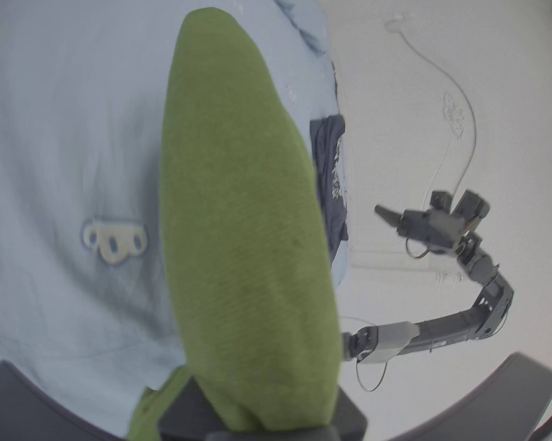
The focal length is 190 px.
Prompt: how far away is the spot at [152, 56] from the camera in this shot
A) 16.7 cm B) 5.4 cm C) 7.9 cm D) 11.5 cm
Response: D

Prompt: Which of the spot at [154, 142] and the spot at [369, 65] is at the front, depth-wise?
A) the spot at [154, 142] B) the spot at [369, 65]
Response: A

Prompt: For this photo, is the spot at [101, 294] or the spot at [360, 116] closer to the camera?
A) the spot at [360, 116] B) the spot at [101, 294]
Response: B

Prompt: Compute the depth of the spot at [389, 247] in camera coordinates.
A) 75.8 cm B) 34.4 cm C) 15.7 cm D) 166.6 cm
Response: A

